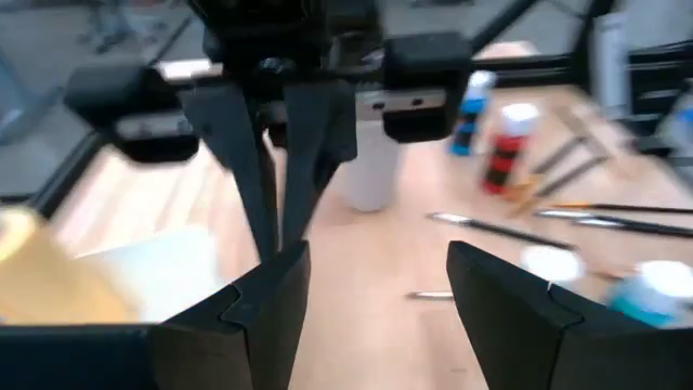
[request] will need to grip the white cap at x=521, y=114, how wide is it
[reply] About 2.9 centimeters.
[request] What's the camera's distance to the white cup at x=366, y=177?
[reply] About 33.4 centimeters.
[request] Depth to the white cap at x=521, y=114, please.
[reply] About 33.7 centimeters.
